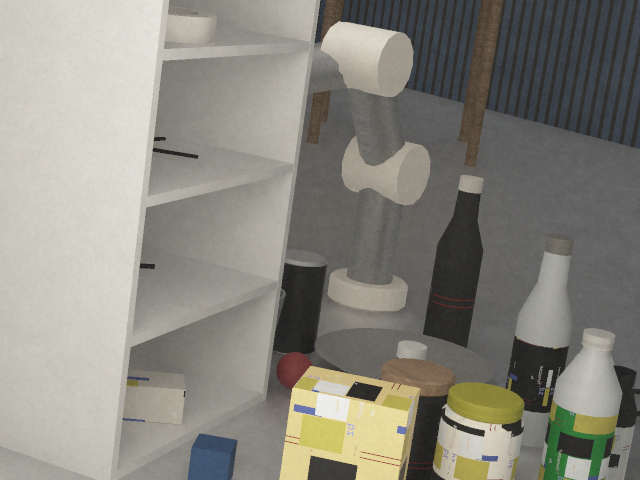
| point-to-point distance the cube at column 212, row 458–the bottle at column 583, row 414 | 0.35 m |
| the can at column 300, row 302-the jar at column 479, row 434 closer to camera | The jar |
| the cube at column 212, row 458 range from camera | 1.28 m |
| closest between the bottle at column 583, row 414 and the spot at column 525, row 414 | The bottle at column 583, row 414 |
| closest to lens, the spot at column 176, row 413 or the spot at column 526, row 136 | The spot at column 176, row 413 |
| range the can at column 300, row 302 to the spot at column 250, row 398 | 0.20 m |
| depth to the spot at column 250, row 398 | 1.51 m |
